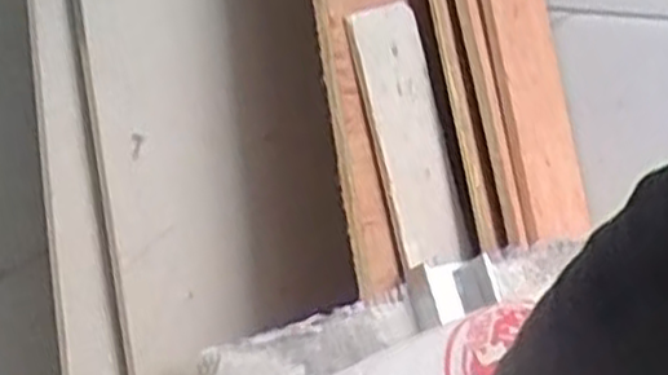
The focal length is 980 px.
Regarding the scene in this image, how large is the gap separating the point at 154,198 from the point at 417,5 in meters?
0.217

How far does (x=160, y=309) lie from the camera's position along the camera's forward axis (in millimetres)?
488

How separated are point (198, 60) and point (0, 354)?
0.232 m

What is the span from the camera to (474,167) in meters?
0.596

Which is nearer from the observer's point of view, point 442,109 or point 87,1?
point 87,1

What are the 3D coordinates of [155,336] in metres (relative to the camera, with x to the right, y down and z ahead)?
(-0.088, 0.073, 0.483)

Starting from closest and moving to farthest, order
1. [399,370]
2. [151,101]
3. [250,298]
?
[399,370], [151,101], [250,298]

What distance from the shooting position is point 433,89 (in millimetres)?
595

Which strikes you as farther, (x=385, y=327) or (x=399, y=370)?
(x=385, y=327)

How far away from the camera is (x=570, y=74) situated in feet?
2.143

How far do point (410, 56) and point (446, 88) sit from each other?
0.033 meters

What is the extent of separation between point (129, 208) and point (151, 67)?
0.077 metres

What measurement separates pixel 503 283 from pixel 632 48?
0.191 meters

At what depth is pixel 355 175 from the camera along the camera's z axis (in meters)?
0.516

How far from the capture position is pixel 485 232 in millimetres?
590

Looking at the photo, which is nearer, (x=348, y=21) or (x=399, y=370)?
(x=399, y=370)

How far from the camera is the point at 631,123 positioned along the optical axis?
0.641 metres

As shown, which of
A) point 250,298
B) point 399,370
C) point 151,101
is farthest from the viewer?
point 250,298

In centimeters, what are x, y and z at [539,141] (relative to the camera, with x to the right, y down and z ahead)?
(13.2, -2.9, 62.7)

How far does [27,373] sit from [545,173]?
35.6 centimetres

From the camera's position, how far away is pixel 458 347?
15.88 inches

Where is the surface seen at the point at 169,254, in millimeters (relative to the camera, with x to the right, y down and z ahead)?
(-84, 34, 503)

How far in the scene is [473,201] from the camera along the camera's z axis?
59.4cm
